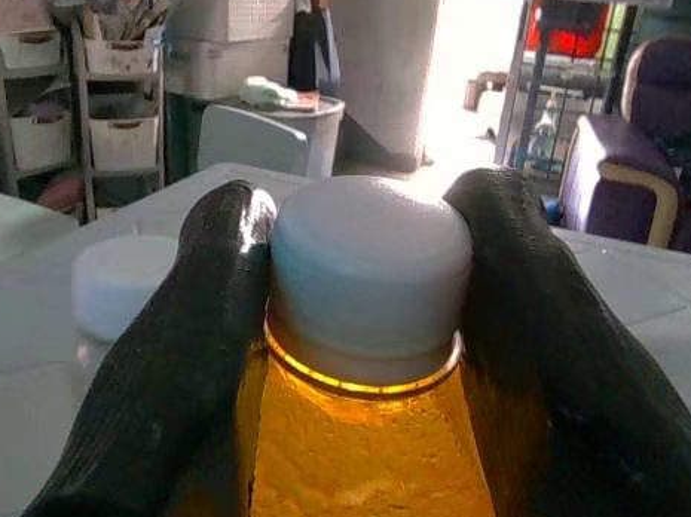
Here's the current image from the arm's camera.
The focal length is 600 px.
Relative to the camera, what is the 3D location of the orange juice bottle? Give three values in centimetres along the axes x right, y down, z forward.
(0.8, 3.7, 8.5)
